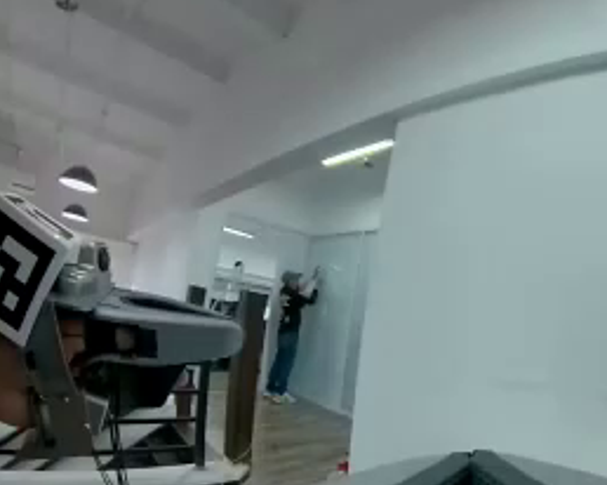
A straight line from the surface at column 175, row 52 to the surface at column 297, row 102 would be 2.32 metres long.
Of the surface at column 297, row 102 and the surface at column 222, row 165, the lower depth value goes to the surface at column 297, row 102.
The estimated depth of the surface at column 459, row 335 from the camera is 1.06 metres.
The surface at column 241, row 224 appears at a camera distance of 5.23 metres.
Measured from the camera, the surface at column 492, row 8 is 1.30 metres away.
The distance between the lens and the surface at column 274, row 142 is 2.65 metres.
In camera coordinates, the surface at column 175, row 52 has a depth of 4.04 metres.
